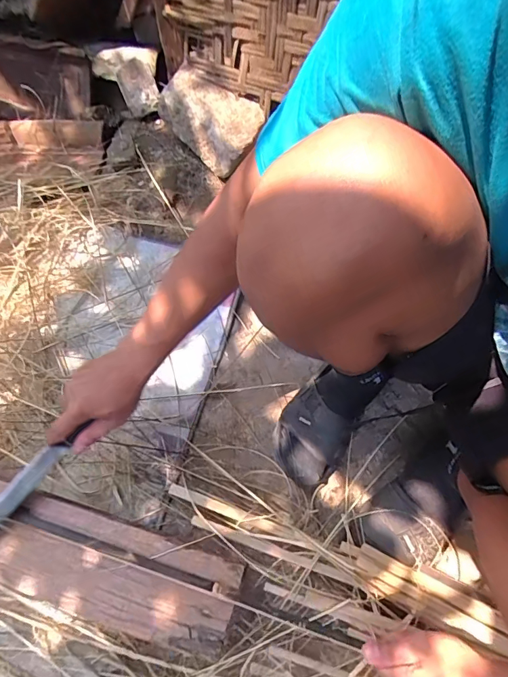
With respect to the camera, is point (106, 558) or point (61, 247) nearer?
point (106, 558)

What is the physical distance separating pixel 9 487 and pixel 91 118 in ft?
2.612

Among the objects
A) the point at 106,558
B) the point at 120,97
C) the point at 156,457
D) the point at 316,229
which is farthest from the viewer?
the point at 120,97

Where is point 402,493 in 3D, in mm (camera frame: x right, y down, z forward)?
(198, 207, 567)

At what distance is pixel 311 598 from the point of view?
1.726ft

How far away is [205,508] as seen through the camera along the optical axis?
584mm

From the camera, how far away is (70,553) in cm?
51.8

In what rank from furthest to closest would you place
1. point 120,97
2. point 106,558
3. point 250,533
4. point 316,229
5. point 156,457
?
point 120,97, point 156,457, point 250,533, point 106,558, point 316,229

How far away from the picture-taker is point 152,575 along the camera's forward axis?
0.504 meters

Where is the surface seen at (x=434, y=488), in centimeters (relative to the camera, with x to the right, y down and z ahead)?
(22.9, 19.0, 54.1)

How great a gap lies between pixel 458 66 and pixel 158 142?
0.855 metres

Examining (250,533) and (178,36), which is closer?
(250,533)

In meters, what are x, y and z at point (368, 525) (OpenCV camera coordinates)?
(0.150, 0.246, 0.561)

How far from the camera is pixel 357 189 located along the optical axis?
0.644 feet

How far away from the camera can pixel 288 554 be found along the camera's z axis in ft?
1.820

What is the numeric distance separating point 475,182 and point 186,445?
53.1cm

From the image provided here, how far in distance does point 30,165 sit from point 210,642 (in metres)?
0.844

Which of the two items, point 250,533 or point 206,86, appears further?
point 206,86

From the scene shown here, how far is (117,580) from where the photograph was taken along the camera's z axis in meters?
0.505

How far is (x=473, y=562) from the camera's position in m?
0.592

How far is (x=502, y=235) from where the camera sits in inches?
10.83

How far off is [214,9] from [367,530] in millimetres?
919

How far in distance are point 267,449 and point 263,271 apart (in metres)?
0.481
